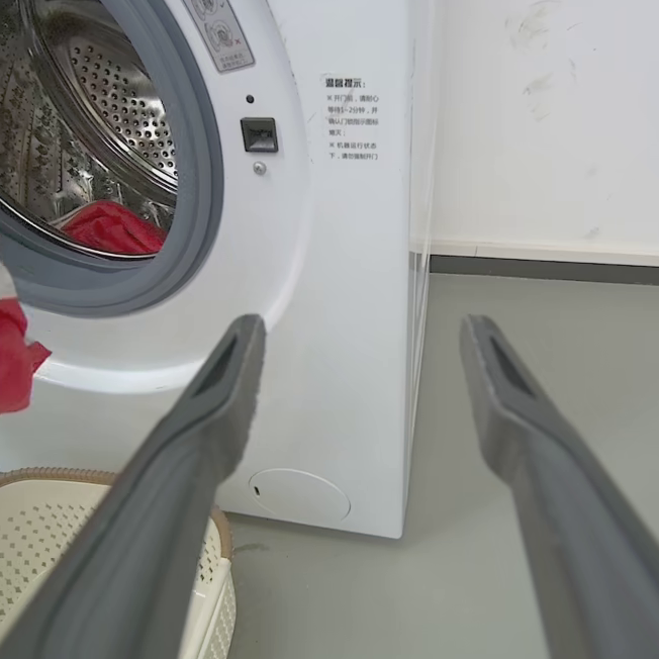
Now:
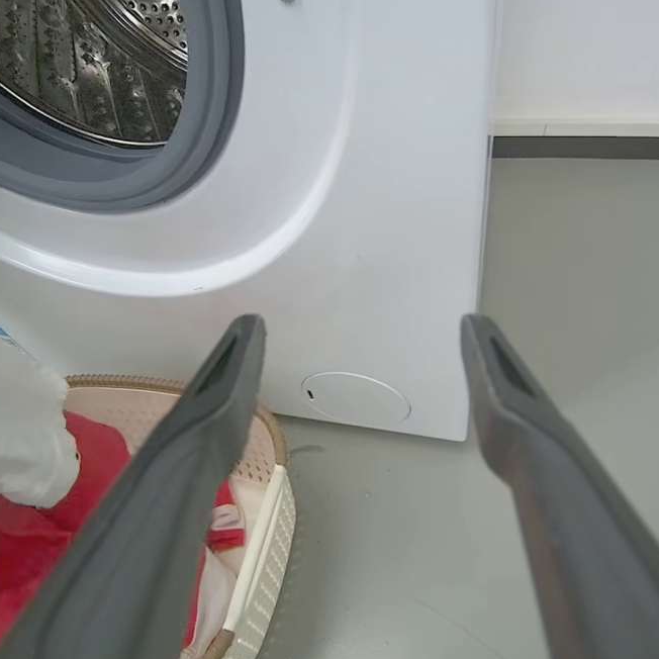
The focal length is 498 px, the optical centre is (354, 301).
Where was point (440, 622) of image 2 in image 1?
out of view
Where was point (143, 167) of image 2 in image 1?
[127, 279]
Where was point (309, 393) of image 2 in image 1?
[256, 489]
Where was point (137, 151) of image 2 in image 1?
[119, 262]
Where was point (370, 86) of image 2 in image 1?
[320, 237]
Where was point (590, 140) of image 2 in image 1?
[517, 262]
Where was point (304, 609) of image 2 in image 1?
out of view
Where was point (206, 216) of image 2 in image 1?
[176, 324]
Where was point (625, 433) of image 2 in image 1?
hidden
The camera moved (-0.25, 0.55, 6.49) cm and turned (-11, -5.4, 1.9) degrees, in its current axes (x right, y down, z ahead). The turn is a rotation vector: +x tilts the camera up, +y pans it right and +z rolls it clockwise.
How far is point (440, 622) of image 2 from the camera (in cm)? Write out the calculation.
Match in image 1: out of view, so can't triangulate
Estimated depth ≈ 44.3 cm
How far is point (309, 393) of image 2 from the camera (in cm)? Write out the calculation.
Match in image 1: (256, 489)
Lens distortion: small
Without the rotation = (256, 489) rotated by (11, 5.4, -1.9) degrees = (312, 386)
Shift in y = 386 - 393 = -7 px, too small to triangulate
Estimated depth ≈ 52.1 cm
